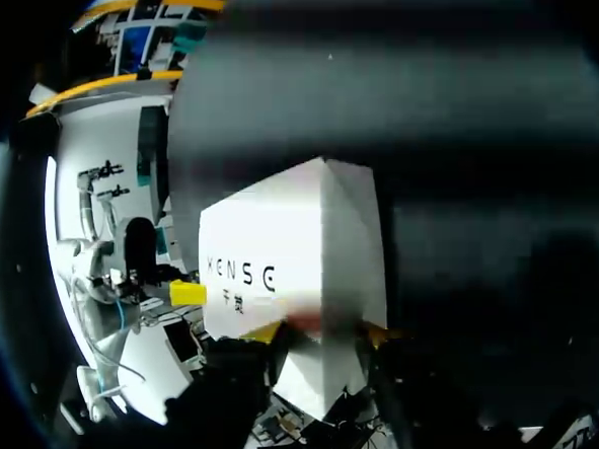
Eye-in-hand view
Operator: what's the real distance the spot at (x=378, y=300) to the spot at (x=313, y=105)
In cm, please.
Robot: I'd say 14 centimetres.
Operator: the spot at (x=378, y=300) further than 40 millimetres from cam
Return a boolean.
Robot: true
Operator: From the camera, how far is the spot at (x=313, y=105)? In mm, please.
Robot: Roughly 141 millimetres.
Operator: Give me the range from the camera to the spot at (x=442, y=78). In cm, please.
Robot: Depth: 7 centimetres.
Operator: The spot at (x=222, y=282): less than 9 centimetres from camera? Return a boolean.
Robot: false
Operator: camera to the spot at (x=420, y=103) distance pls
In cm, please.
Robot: The spot at (x=420, y=103) sits about 9 centimetres away.
